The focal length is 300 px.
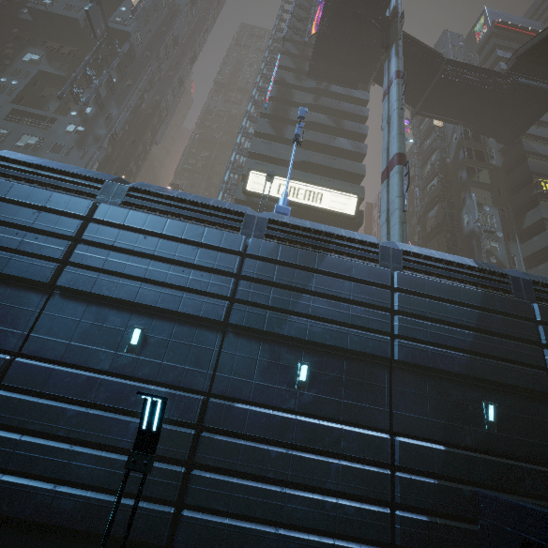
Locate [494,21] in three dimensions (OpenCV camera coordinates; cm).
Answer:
(3182, -3668, 4364)

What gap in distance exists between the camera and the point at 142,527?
7795 millimetres

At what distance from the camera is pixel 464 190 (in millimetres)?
31340

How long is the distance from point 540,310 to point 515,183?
1106 inches

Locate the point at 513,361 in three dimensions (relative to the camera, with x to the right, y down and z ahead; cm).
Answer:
(890, 325, 1143)

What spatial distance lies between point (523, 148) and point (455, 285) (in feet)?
104

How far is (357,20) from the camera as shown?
94.5 ft

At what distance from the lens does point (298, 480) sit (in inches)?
345

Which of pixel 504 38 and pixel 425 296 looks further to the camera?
pixel 504 38

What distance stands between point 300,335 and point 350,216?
19231mm

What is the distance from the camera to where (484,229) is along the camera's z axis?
28538mm

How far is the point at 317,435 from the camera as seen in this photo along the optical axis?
367 inches

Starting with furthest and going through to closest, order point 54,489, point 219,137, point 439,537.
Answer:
point 219,137 → point 439,537 → point 54,489

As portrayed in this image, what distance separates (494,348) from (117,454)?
13165 mm

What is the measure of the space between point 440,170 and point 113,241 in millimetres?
35851

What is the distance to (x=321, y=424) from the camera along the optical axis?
9.47 meters

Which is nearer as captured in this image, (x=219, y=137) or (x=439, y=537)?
(x=439, y=537)

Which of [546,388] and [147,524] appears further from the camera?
[546,388]

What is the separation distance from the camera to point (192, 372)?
970 cm

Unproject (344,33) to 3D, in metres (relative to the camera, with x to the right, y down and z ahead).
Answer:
(7.08, -24.20, 29.93)

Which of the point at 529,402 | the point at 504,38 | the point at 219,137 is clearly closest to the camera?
the point at 529,402

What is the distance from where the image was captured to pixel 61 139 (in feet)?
97.7

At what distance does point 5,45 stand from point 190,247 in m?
44.6
